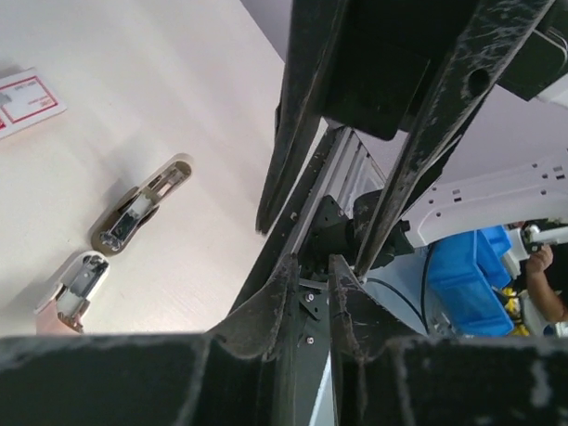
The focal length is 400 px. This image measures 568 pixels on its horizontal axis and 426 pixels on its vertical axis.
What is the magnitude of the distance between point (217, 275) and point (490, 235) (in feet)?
2.837

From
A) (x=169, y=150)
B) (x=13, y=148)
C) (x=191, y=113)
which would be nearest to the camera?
(x=13, y=148)

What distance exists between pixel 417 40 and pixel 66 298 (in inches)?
11.46

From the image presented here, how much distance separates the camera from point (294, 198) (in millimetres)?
589

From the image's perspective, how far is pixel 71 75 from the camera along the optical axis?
1.270 ft

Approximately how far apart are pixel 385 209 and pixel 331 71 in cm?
6.5

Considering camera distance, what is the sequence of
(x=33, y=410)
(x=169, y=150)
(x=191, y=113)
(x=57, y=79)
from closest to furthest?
1. (x=33, y=410)
2. (x=57, y=79)
3. (x=169, y=150)
4. (x=191, y=113)

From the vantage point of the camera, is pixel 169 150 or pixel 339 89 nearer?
pixel 339 89

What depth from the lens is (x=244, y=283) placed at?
1.518 feet

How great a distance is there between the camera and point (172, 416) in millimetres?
31

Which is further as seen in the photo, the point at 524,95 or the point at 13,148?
the point at 13,148

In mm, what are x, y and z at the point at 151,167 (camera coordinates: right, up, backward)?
(-133, 46, -418)

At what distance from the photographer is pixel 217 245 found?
450 mm

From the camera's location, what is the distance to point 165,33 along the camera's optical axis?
0.495 meters

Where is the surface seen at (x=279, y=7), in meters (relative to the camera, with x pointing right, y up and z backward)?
(-0.006, 0.344, -0.675)

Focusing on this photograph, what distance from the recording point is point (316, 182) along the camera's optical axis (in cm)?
64.7

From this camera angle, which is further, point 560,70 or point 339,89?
point 560,70

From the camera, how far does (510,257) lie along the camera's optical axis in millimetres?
1301

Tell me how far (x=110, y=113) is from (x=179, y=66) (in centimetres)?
12.9

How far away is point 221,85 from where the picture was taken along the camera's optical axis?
541mm

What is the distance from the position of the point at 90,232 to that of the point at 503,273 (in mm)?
892

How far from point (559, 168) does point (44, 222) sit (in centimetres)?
48.4

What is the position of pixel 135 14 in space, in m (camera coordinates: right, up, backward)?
(-0.167, 0.226, -0.470)
